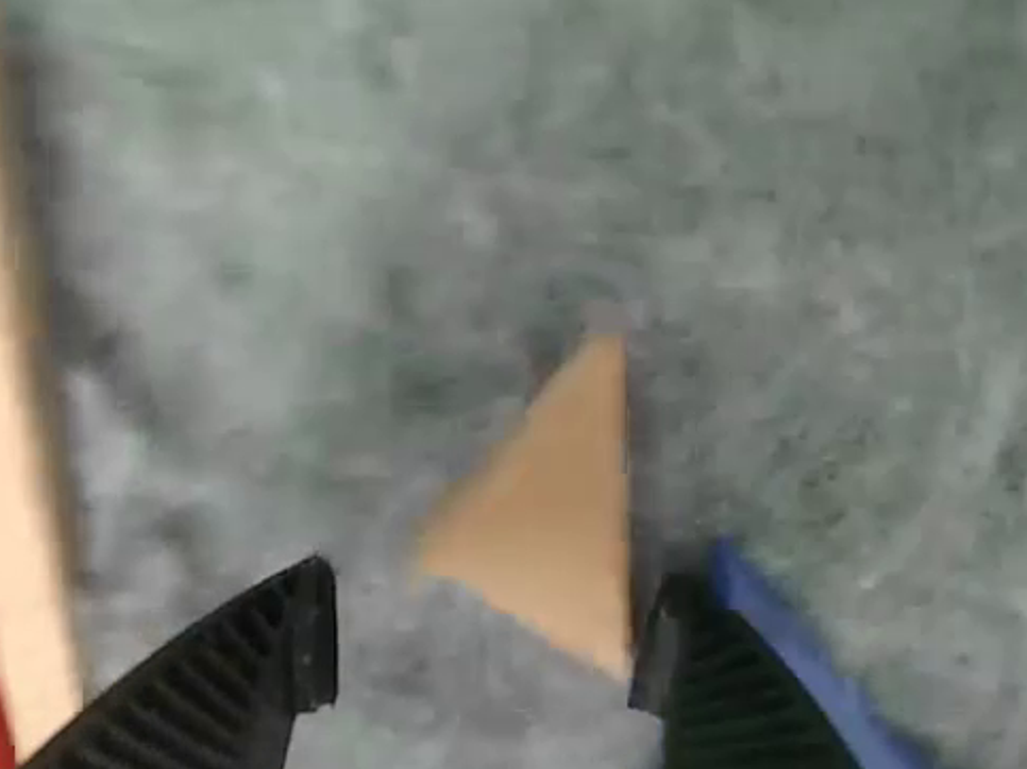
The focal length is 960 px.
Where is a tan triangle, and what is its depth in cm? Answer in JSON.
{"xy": [532, 534], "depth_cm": 11.2}
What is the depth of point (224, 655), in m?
0.106
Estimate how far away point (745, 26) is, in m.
0.096
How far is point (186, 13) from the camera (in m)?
0.097
